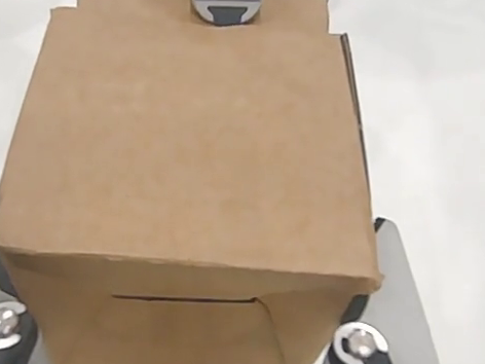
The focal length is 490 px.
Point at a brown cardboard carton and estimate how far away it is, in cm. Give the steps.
Location: (187, 156)
Edges: (4, 166), (370, 193)
Span in pixels = sqrt((370 - 4)**2 + (193 - 166)**2) = 367 px
Real span ~ 7.8 cm
Distance = focal length * real span / span in pixels = 490 * 7.8 / 367 = 10.4 cm
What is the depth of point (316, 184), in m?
0.10
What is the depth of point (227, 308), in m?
0.11
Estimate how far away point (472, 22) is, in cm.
30.1
